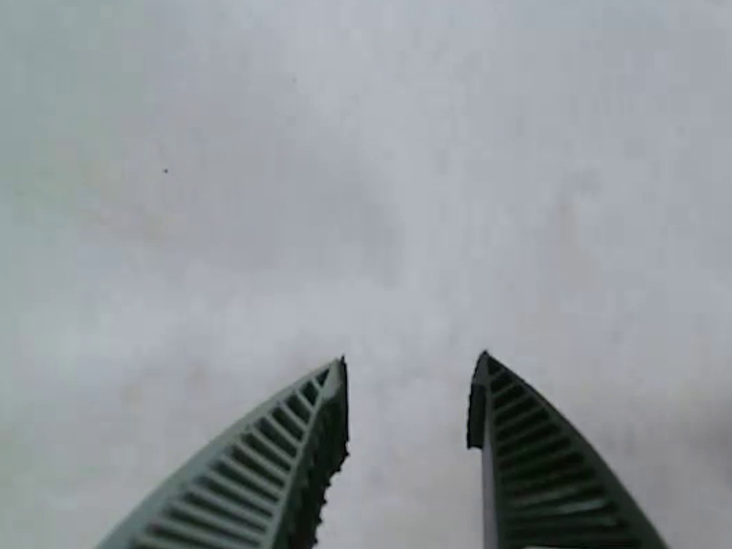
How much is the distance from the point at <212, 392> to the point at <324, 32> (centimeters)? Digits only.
8.9
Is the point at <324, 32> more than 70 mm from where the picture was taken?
Yes
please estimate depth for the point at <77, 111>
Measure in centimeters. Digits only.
13.9
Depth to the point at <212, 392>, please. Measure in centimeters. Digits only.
15.2
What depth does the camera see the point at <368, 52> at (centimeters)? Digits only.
14.2
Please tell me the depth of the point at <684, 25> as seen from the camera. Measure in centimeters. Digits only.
14.9
